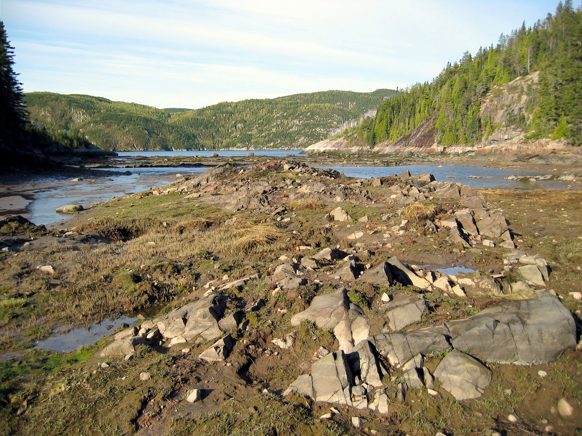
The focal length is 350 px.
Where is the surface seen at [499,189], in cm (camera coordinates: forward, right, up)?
(2792, 1678, 229)

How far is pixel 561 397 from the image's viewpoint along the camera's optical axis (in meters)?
5.15

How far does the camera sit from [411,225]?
1433 cm

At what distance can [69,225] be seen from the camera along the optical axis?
65.1 feet

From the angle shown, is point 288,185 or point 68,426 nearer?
point 68,426

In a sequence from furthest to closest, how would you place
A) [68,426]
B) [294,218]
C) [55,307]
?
1. [294,218]
2. [55,307]
3. [68,426]

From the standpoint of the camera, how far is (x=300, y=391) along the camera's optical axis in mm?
5555

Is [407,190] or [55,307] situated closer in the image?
[55,307]

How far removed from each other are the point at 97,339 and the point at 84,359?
0.95 meters

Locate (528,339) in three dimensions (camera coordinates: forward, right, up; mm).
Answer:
(5930, 4053, -2080)

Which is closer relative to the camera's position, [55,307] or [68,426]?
[68,426]

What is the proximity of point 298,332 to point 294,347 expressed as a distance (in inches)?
13.7

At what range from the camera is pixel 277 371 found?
6258 mm

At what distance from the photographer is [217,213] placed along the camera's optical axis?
20500mm

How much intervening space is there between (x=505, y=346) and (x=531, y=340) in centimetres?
45

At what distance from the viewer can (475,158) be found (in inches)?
2675

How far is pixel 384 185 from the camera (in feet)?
87.1

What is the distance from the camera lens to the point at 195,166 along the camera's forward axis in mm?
78375

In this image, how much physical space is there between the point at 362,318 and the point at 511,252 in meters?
7.51

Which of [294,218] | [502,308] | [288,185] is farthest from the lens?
[288,185]

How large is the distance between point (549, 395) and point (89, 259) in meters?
13.4

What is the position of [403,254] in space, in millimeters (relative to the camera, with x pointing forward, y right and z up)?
(12156, 3953, -1266)

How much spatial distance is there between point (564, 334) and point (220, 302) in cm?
664
